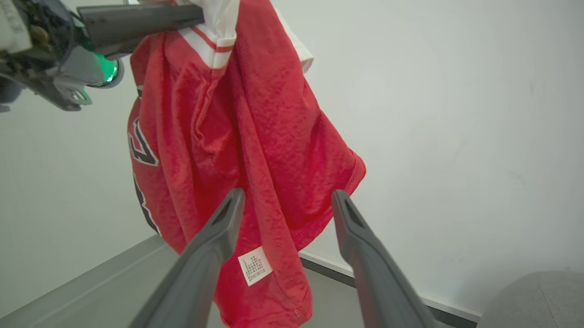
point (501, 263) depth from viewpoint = 47.0 cm
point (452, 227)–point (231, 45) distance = 57.2 cm
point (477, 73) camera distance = 39.1 cm
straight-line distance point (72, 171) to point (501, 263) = 109.6 cm
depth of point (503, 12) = 34.3 cm
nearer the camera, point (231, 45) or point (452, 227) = point (231, 45)
